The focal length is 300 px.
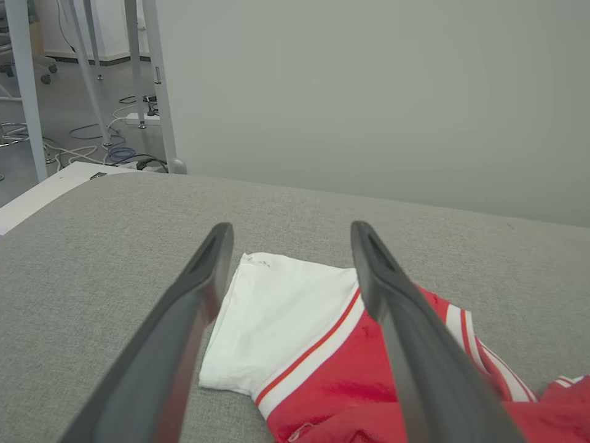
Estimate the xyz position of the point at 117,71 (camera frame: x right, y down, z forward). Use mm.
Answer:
(-1500, -1275, 2388)

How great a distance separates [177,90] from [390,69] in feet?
1.412

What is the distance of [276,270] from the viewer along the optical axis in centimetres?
29.2

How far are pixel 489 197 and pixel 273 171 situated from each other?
1.544ft

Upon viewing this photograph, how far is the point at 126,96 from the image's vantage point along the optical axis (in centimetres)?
188.8

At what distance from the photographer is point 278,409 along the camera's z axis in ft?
0.604

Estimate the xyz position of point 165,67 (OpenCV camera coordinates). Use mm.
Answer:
(-268, -320, 593)

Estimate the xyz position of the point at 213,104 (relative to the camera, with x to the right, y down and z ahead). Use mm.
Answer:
(-174, -249, 623)

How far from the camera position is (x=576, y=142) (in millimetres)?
550

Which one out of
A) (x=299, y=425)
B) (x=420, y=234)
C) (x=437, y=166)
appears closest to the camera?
(x=299, y=425)

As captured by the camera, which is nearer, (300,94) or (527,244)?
(527,244)

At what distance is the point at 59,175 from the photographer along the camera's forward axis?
2.487 ft

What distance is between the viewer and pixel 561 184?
1.981 ft

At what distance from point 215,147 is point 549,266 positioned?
0.625 meters

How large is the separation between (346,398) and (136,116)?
1.772 meters

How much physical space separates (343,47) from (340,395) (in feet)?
1.741

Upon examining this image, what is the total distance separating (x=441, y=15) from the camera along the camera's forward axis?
1.533ft

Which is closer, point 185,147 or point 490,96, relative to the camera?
point 490,96

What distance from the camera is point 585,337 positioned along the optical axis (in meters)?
0.266

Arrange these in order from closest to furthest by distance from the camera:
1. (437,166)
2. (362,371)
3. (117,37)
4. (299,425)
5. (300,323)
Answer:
1. (299,425)
2. (362,371)
3. (300,323)
4. (437,166)
5. (117,37)

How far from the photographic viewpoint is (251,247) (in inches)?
12.53

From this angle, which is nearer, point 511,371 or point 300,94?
point 511,371

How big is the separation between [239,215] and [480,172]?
0.519 metres
